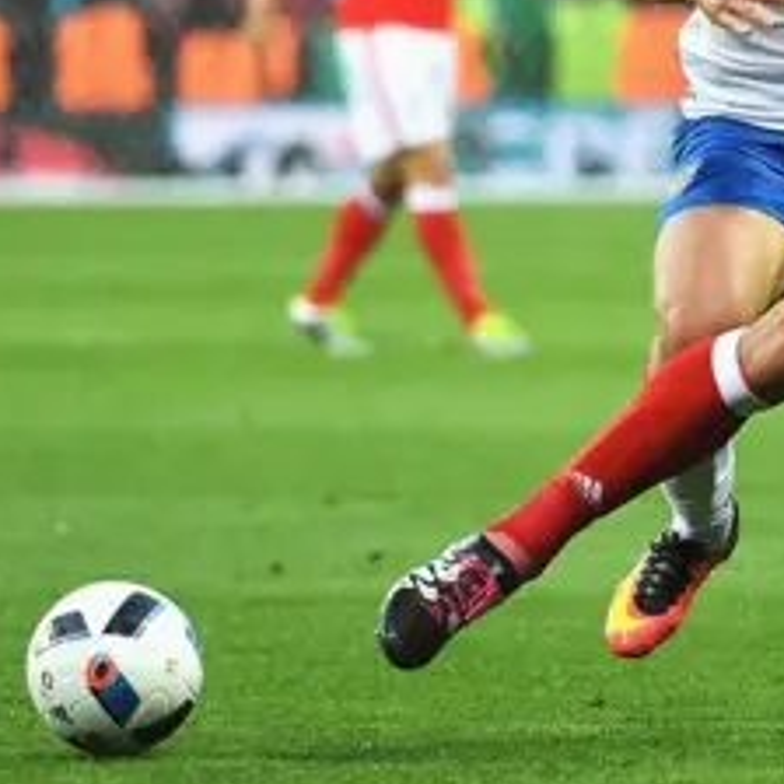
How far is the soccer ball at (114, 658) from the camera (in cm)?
1228.1
